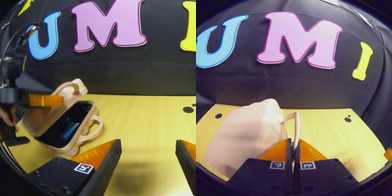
Query: What's the range from the camera to the blue skin care product at <69, 131>?
Result: 517 mm
Query: the depth at point <86, 35>?
Result: 492 mm
Query: Checking: how far is point <106, 116> from my camera right now?
Result: 556 mm
Query: How far away does point <127, 166> sit from the point where this was shot?
Result: 301 mm
Query: What's the camera depth reading for point <58, 39>?
Result: 562 mm
Query: Which is farther away in this picture, point <65, 34> or point <189, 106>?
Result: Point <65, 34>
Query: Now find how far point <58, 39> is from the blue skin care product at <69, 131>.
Result: 549 mm
